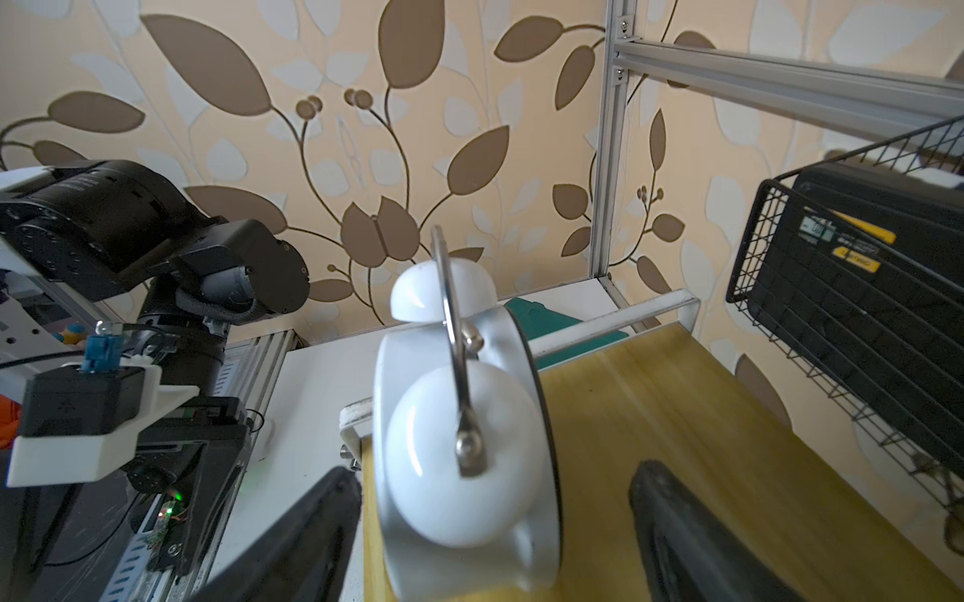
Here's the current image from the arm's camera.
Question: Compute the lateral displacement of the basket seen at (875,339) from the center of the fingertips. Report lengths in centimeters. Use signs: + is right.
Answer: 18.0

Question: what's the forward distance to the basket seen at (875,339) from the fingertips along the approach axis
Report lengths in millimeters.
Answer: 72

